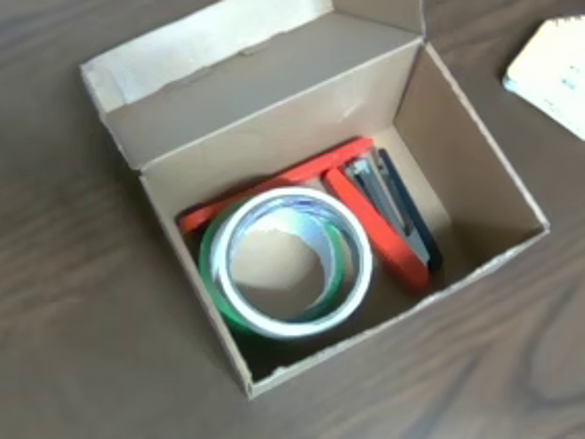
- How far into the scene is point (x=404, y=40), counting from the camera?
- roughly 42.2 centimeters
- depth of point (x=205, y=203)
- roughly 46.9 centimeters
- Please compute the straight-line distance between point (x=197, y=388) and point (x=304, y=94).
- roughly 20.2 centimeters
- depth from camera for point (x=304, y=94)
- roughly 40.6 centimeters
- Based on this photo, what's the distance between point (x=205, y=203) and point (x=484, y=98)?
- roughly 22.7 centimeters
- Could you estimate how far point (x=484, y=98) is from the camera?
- roughly 52.5 centimeters
